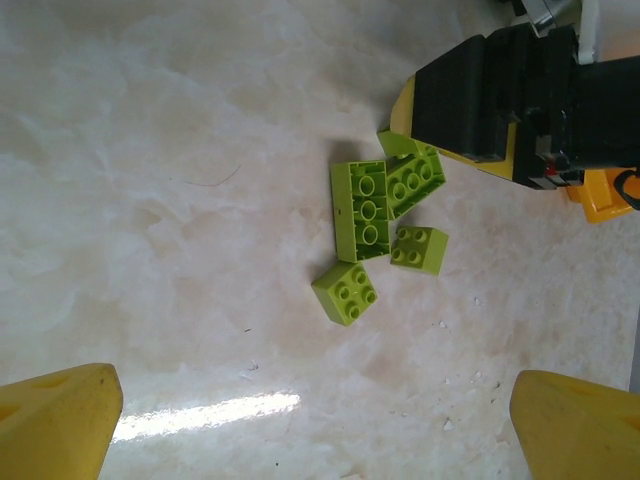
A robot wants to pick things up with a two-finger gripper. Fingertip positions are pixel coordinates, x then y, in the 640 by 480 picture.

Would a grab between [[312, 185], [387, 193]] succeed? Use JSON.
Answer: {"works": true}

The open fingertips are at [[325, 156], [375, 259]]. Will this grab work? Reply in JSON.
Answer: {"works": true}

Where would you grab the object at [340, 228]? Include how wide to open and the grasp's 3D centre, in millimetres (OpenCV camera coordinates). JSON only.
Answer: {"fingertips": [[310, 260], [375, 271]], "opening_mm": 58, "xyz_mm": [21, 16, 270]}

